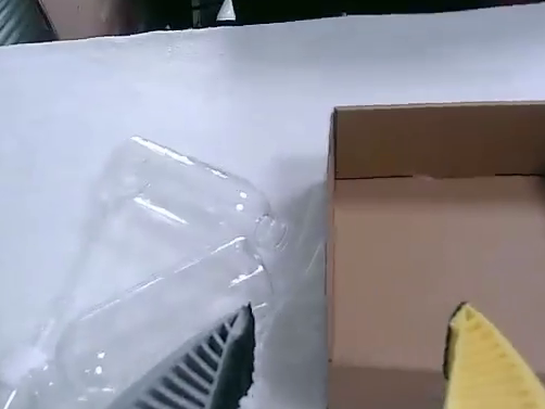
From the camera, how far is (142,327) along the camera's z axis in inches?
9.54

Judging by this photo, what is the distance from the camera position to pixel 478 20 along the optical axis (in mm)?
431

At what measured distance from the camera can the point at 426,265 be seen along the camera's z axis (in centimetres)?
25.3

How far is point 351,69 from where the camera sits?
15.31 inches

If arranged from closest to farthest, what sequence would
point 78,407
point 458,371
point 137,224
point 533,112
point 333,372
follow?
point 458,371 → point 333,372 → point 78,407 → point 533,112 → point 137,224

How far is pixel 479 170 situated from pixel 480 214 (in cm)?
2.9

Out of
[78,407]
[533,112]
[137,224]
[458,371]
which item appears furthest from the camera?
[137,224]

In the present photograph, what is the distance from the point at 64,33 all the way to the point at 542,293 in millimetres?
882

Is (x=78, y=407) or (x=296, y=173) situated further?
(x=296, y=173)

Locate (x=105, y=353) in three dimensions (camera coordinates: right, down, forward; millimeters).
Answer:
(-79, 71, 234)

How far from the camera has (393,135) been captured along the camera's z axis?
27.1 cm

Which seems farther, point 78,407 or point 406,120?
point 406,120

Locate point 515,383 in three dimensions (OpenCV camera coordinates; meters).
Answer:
(0.047, 0.034, 0.092)

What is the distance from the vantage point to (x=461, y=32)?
420 mm

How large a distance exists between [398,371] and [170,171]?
203 millimetres

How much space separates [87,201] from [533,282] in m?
0.257

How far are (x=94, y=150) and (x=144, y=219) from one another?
0.261 feet

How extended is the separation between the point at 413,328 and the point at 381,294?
0.075 ft

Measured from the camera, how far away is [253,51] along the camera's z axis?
1.362ft

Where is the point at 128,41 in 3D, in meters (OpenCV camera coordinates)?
(-0.124, -0.141, 0.437)

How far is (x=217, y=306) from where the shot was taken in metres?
0.248

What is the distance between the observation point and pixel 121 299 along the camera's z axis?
10.01 inches

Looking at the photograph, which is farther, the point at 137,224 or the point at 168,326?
the point at 137,224
